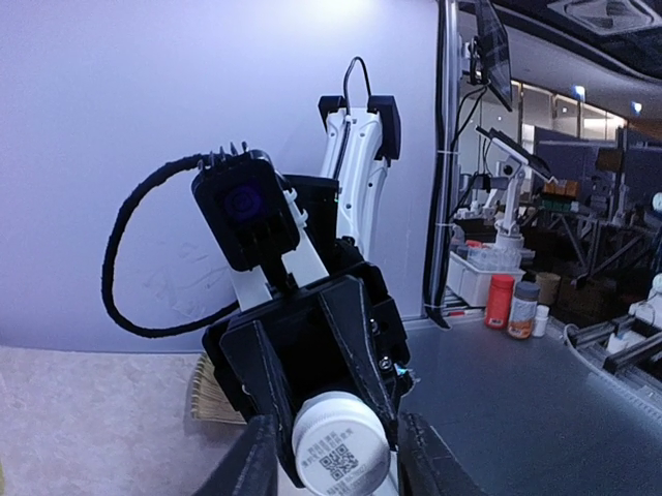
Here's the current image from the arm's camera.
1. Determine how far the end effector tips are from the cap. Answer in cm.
Roughly 1.0 cm.
